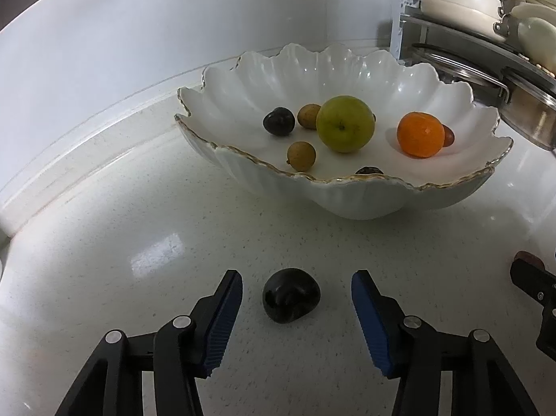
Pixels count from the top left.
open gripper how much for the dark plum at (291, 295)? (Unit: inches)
It's about 1.1in across.
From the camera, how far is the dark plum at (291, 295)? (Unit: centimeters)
Roughly 11.3cm.
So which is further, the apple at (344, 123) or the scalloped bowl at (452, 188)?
The apple lies farther out.
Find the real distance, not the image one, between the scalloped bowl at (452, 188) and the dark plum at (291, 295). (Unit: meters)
0.094m or so.
